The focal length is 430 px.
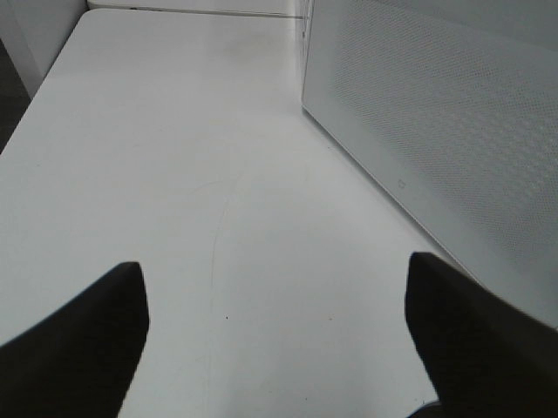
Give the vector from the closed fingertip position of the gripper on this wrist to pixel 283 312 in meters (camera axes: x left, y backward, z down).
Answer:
(-0.005, -0.249, 0.073)

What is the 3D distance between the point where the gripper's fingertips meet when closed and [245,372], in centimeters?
24.2

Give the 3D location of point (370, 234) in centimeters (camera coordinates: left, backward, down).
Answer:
(-9.3, -42.7, 4.4)

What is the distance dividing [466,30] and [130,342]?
0.31m

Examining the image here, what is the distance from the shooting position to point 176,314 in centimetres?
36.5

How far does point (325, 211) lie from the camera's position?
44.6 centimetres

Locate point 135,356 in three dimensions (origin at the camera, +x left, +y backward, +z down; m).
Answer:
(0.037, -0.112, 0.043)

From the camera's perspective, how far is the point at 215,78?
59.7cm

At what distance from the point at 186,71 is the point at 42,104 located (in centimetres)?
18.8

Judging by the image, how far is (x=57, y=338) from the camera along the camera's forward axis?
0.266 ft

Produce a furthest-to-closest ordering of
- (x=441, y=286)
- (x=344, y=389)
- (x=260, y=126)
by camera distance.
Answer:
(x=260, y=126), (x=344, y=389), (x=441, y=286)

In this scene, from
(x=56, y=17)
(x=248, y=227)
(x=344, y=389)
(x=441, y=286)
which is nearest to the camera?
(x=441, y=286)

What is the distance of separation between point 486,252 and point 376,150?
147mm

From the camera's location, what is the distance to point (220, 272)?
39.4 cm

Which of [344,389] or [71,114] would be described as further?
[71,114]

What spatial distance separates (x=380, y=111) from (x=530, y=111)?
0.16m

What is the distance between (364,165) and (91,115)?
33.9 centimetres

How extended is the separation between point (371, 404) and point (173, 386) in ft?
0.49

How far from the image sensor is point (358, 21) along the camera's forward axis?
1.360ft

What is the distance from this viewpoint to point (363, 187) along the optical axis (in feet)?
1.54

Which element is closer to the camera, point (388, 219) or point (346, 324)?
point (346, 324)

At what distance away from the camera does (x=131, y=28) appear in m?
0.68

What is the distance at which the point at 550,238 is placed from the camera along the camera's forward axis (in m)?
0.31

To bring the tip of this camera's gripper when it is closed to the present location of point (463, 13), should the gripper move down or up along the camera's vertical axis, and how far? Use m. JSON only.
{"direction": "up", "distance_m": 0.158}

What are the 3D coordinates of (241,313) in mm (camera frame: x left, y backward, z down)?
(30, -367, 106)

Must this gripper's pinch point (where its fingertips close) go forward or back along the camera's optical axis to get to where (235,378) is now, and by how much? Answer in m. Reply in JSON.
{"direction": "forward", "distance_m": 0.211}

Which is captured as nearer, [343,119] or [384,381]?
[384,381]
